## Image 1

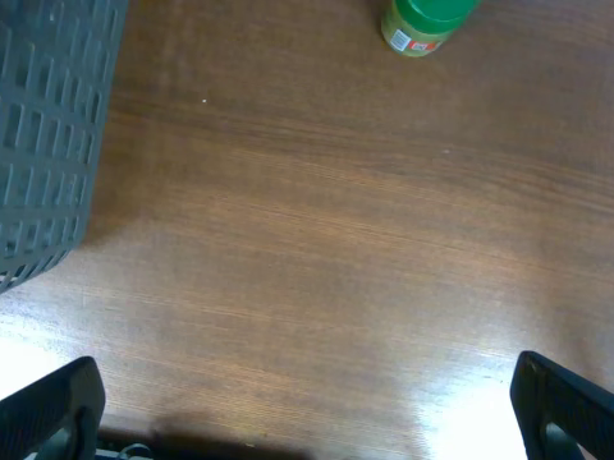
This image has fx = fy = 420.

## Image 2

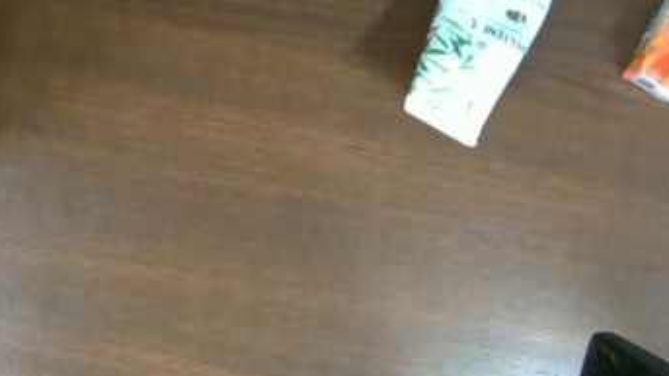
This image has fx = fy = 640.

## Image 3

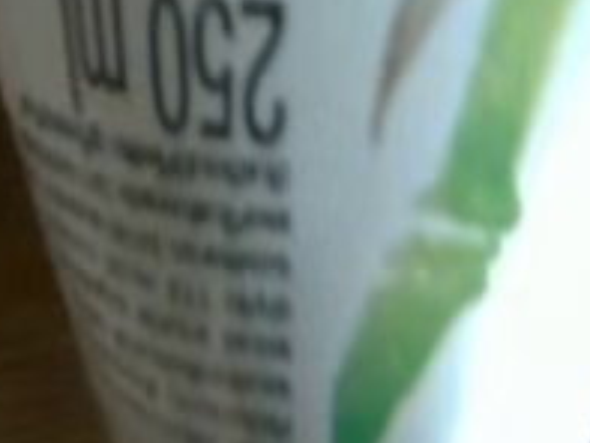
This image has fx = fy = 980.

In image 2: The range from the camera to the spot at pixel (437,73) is 39.2 centimeters.
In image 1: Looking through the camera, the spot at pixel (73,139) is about 34.2 centimeters away.
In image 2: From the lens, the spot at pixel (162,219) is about 41.3 centimeters away.
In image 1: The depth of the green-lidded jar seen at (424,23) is 34.6 centimeters.
